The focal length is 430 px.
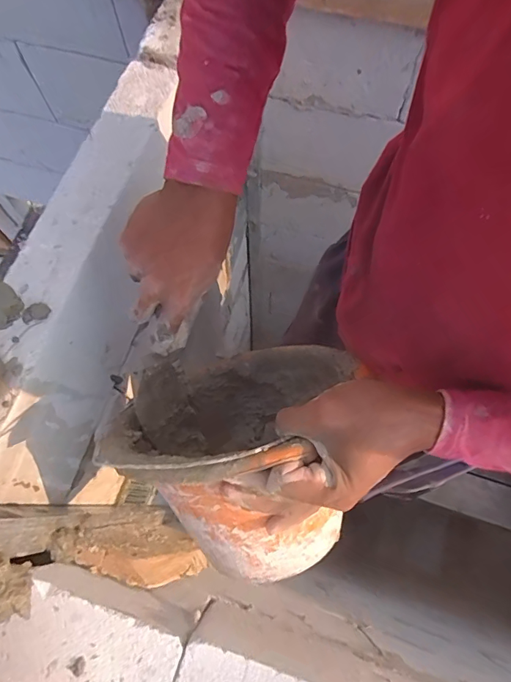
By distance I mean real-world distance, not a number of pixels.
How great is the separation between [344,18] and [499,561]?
6.401 feet

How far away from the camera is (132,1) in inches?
30.63

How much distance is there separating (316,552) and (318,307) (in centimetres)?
36.2

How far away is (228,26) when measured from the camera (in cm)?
31.1

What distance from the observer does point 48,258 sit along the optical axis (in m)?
0.456

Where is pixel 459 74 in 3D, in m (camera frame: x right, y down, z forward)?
(0.107, -0.139, 0.225)

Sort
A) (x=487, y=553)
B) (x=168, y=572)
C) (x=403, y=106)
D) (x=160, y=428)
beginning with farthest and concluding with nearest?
(x=487, y=553) > (x=403, y=106) > (x=168, y=572) > (x=160, y=428)

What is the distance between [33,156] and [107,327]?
3.379 ft

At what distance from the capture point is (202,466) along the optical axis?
12.14 inches

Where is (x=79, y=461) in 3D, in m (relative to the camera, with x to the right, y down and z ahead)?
(-0.228, 0.156, 0.557)

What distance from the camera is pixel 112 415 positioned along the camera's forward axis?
61.5 cm

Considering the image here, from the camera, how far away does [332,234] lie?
1141 millimetres

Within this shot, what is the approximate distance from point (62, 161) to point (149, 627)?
130.8cm

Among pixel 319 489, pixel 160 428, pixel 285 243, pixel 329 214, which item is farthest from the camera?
pixel 285 243

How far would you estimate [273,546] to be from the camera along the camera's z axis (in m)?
0.374

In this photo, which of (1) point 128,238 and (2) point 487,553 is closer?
(1) point 128,238

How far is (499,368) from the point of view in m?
0.321

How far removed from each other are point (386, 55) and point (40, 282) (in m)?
0.640

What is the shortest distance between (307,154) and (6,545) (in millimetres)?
877

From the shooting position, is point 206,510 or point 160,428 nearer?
point 206,510

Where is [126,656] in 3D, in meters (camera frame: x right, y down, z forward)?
(-0.101, 0.246, 0.337)

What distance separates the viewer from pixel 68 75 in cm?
93.0
